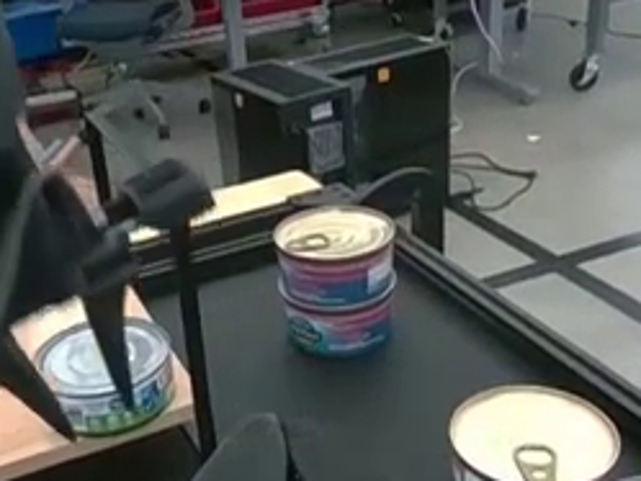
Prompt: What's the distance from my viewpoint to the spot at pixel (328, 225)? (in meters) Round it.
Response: ~0.62 meters

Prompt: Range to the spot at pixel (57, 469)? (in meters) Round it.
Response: ~0.51 meters

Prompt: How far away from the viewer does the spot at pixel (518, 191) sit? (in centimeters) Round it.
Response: ~293 centimeters

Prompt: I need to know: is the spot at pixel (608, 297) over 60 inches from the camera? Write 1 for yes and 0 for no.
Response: 1

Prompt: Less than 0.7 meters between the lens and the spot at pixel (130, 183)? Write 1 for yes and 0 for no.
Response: 1

